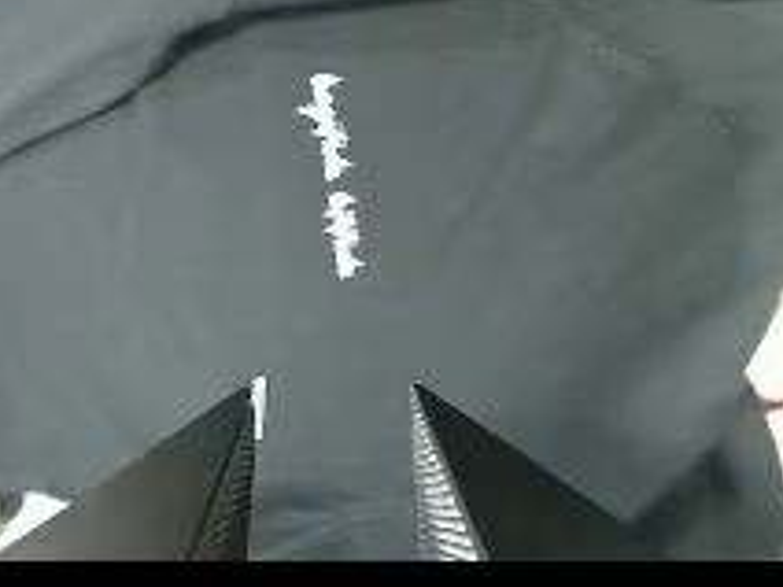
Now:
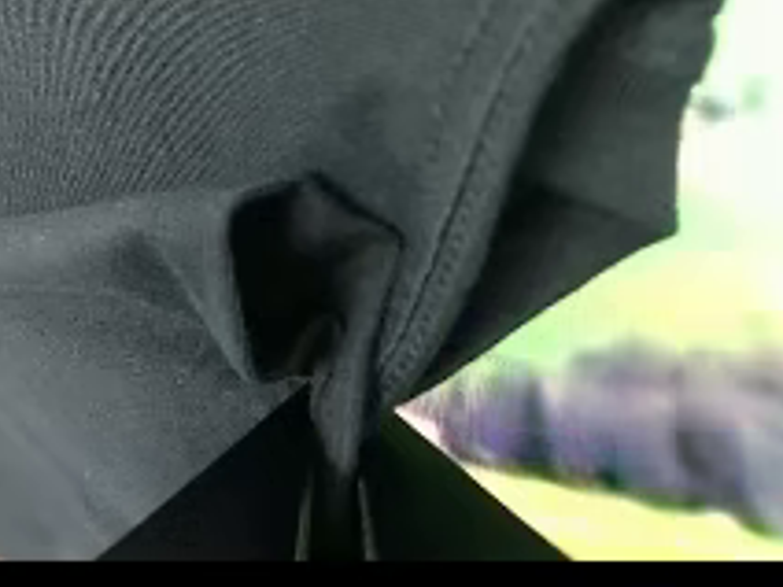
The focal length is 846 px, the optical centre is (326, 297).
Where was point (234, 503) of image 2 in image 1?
on the gripper
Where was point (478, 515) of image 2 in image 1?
on the gripper
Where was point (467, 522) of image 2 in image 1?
on the gripper
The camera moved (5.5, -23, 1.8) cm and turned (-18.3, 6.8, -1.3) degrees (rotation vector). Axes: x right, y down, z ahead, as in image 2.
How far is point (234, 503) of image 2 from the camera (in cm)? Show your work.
Same point in image 1: it moves with the camera, so can't triangulate
Depth by eye: about 13.4 cm
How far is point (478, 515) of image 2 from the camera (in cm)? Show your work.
Same point in image 1: it moves with the camera, so can't triangulate
Depth by eye: about 13.3 cm
